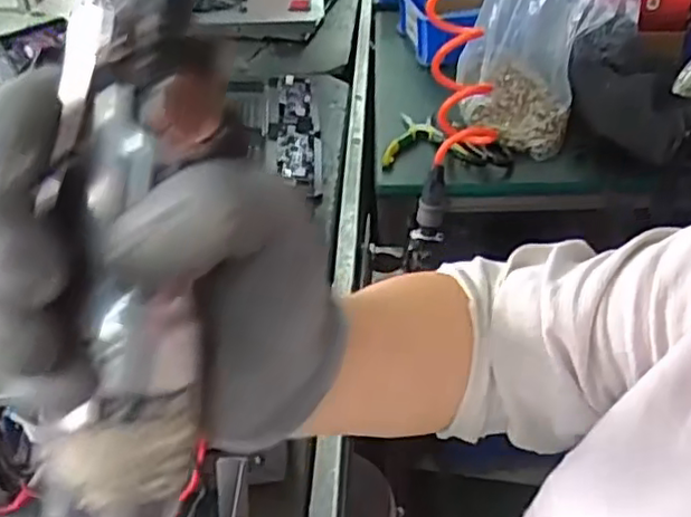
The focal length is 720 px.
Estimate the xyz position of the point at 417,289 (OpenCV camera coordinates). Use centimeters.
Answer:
(3.8, 1.6, 37.7)

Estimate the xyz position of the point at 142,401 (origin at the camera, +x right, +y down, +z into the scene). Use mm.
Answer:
(-54, 38, 196)

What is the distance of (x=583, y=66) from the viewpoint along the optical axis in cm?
98.1

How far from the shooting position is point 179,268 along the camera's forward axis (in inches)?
7.24

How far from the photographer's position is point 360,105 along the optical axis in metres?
1.07

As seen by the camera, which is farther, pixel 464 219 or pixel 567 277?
pixel 464 219

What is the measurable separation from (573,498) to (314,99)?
81.0 centimetres

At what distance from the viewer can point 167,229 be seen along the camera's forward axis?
0.575 feet

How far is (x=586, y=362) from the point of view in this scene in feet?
1.07

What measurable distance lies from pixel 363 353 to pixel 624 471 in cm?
12.1

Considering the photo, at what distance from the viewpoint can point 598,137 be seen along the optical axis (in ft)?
2.97

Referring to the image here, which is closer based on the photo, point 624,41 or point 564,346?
point 564,346

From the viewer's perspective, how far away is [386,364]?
12.45 inches

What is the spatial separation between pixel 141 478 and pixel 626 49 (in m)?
1.05

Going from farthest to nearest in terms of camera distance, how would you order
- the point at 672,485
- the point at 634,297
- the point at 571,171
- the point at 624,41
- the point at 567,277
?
1. the point at 624,41
2. the point at 571,171
3. the point at 567,277
4. the point at 634,297
5. the point at 672,485

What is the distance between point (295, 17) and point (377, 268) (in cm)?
28.5

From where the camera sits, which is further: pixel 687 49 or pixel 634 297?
pixel 687 49

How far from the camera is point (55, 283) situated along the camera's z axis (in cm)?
17.4

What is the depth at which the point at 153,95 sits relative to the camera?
0.18m

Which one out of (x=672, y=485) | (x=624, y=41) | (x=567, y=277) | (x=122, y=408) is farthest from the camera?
(x=624, y=41)

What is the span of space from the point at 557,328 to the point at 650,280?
0.05 meters

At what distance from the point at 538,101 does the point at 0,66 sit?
0.75 m

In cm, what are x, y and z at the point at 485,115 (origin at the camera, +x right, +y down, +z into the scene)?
(19.3, -19.7, 97.6)
